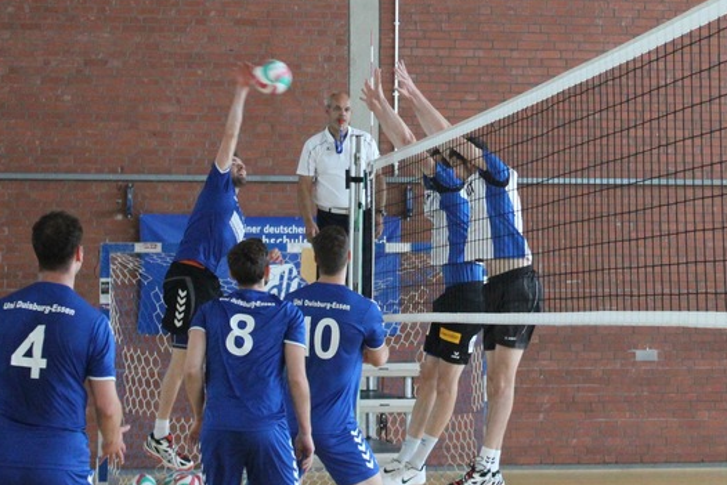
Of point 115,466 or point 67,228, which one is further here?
point 115,466

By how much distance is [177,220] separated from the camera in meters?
12.0

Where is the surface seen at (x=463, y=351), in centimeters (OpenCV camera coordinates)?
(68, 74, 753)

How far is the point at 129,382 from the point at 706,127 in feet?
23.3

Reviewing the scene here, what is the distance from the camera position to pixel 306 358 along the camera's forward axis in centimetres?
629

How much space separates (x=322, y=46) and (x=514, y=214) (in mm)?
5922

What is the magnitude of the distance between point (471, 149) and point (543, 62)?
594 centimetres

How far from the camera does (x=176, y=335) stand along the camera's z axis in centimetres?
799

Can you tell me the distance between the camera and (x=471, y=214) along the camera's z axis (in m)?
7.34

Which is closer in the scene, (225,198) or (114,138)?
(225,198)

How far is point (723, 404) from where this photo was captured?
1267 cm

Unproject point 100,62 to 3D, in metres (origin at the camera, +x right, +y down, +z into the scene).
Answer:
(-2.90, -1.98, 12.06)

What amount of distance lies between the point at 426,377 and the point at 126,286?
5092 millimetres

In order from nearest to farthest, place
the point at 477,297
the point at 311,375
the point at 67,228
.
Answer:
1. the point at 67,228
2. the point at 311,375
3. the point at 477,297

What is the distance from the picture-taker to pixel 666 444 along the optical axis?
12.6 metres

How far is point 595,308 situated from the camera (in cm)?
1193

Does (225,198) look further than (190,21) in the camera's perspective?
No

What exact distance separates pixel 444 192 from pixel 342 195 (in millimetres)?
1569

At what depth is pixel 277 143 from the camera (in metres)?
12.3

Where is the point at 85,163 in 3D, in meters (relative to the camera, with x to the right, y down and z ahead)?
(-3.05, -0.86, 11.99)

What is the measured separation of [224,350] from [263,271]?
0.47 meters

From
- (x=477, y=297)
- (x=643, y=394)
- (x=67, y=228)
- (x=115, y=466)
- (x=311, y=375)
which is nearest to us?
(x=67, y=228)

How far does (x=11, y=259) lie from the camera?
11787 mm
